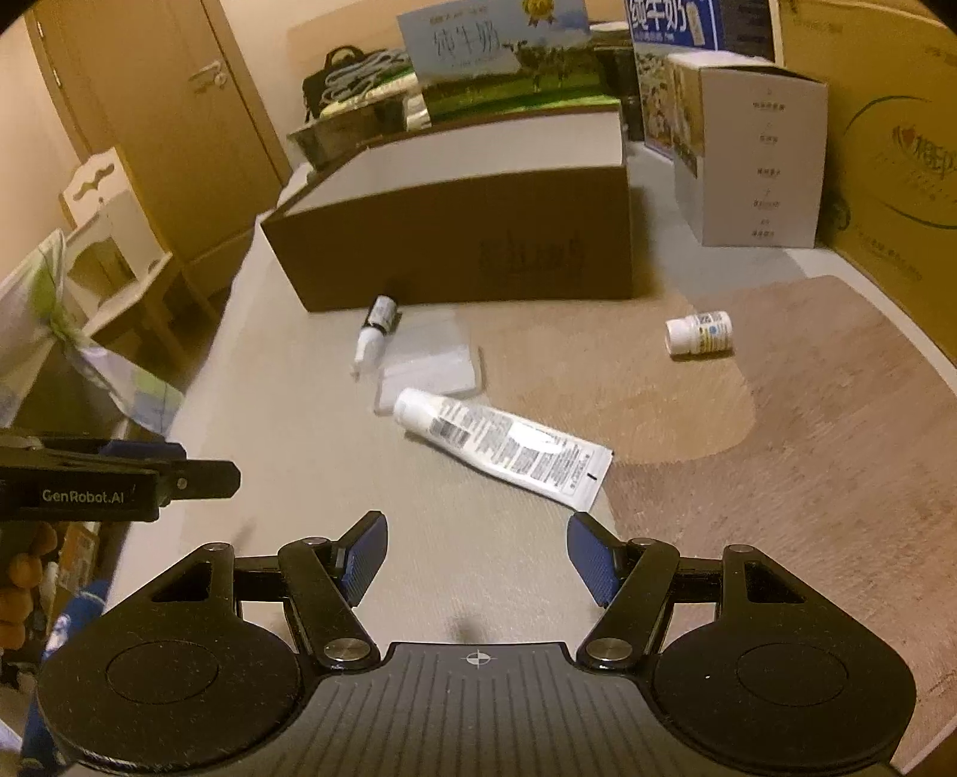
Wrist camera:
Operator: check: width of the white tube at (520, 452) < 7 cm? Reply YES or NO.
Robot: YES
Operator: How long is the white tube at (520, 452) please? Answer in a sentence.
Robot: I'd put the white tube at (520, 452) at 14.0 cm.
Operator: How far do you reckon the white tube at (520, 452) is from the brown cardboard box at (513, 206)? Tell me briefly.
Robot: Around 18.4 cm.
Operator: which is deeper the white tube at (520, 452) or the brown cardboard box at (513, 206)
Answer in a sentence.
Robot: The brown cardboard box is the farther one.
